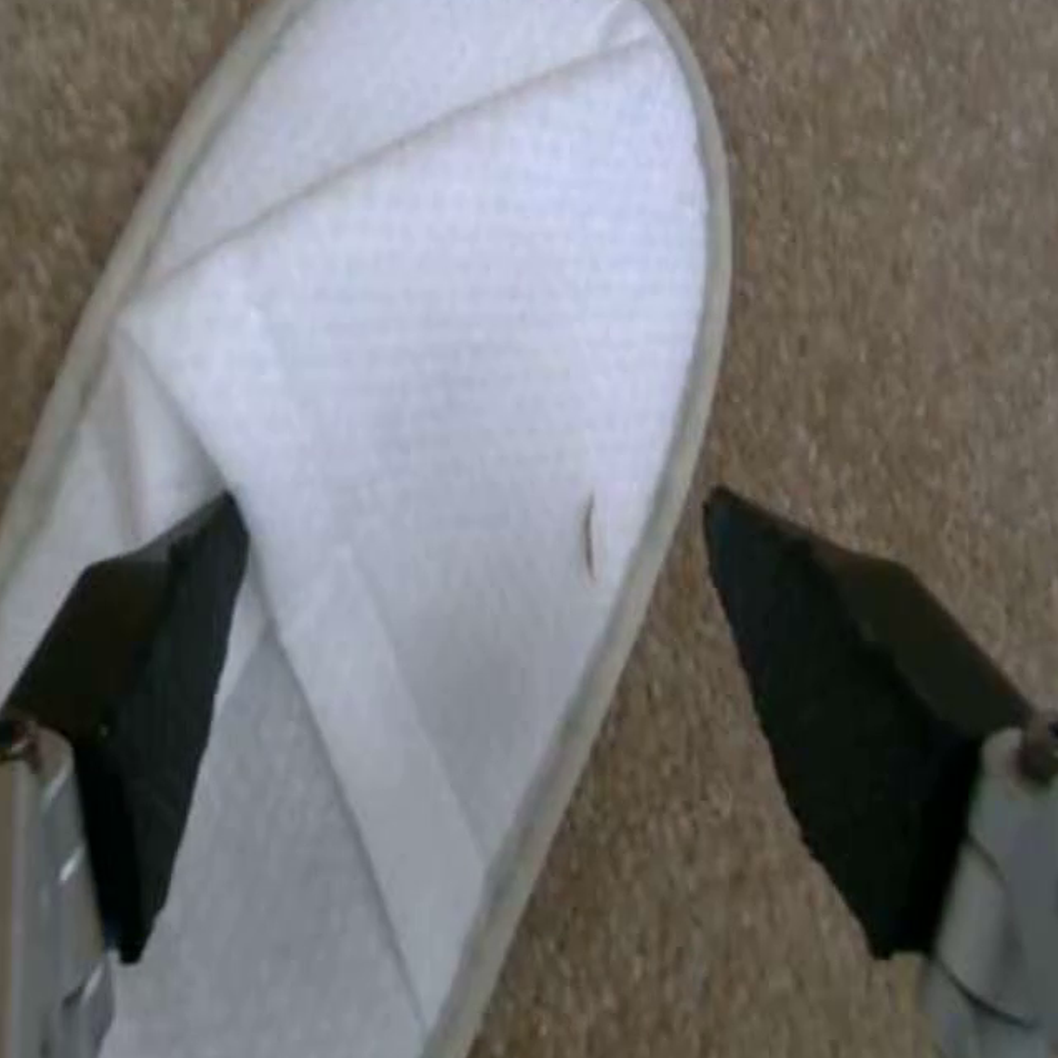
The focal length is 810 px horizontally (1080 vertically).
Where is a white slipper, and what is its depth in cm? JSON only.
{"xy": [407, 309], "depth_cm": 14.6}
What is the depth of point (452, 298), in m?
0.149
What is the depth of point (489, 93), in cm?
16.4
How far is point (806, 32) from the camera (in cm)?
21.5
